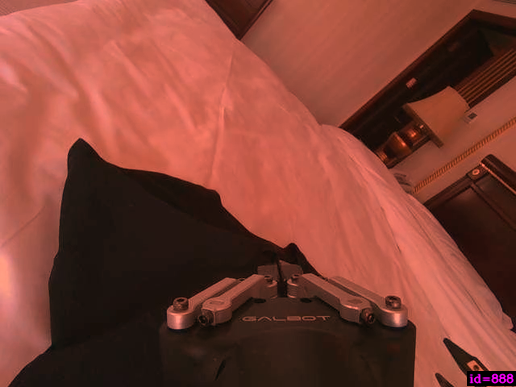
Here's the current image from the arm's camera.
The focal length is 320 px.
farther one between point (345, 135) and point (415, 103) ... point (415, 103)
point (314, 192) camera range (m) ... 0.74
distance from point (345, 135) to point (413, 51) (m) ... 2.34
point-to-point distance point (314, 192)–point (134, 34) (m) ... 0.49
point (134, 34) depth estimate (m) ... 0.59
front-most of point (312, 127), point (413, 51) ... point (312, 127)
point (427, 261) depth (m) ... 0.97
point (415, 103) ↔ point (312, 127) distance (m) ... 1.55
